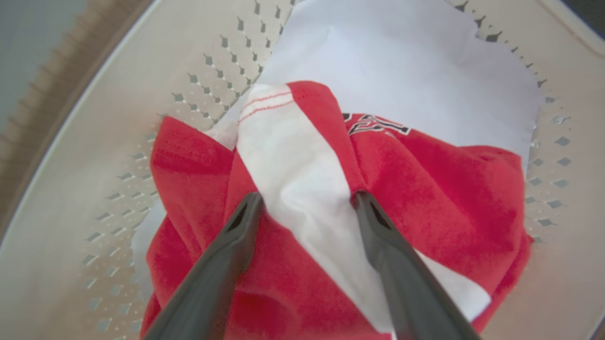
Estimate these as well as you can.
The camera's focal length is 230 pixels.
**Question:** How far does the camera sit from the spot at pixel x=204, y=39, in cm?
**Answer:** approximately 12.6 cm

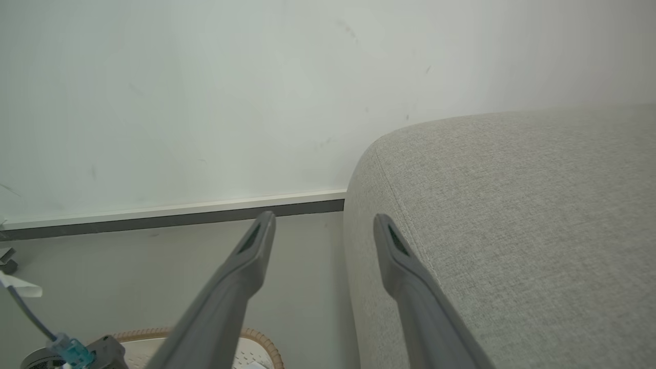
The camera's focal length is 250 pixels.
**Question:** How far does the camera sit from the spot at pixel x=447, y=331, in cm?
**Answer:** approximately 5.9 cm

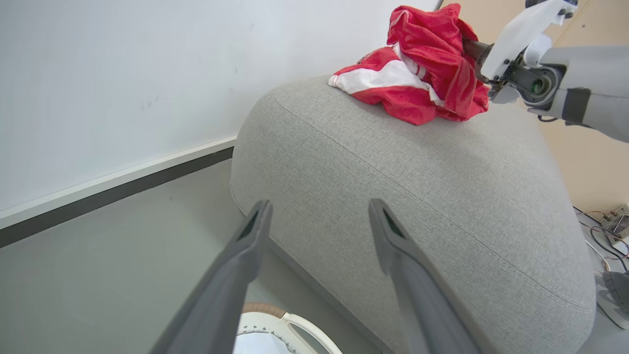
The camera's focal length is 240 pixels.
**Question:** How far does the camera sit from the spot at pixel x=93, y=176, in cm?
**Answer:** approximately 44.5 cm

